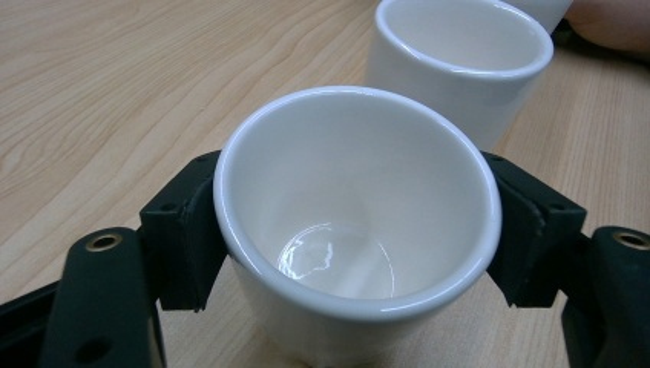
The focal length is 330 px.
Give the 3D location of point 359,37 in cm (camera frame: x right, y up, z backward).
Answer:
(2.6, 11.0, -24.8)

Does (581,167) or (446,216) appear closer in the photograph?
(446,216)

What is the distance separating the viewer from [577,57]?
24.5 centimetres

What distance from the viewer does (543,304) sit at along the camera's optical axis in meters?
0.079

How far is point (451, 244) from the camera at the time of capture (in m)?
0.088

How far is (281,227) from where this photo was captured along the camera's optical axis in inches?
4.50

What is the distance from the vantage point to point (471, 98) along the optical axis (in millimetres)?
112

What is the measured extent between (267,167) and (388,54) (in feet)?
0.196

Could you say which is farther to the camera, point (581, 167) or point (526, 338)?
point (581, 167)

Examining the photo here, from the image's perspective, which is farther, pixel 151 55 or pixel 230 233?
pixel 151 55

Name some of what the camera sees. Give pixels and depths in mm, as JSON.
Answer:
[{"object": "white cup", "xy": [356, 230], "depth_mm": 125}]

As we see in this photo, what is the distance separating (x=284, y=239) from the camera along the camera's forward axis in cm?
11.9

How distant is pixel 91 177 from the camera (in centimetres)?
15.3

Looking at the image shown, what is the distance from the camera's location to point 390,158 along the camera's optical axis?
0.338ft

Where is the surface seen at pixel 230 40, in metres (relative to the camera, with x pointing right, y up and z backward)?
(-0.066, 0.100, -0.231)

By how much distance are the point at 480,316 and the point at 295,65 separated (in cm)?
17.8

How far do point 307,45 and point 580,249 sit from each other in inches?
8.25

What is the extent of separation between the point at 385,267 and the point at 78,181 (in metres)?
0.142
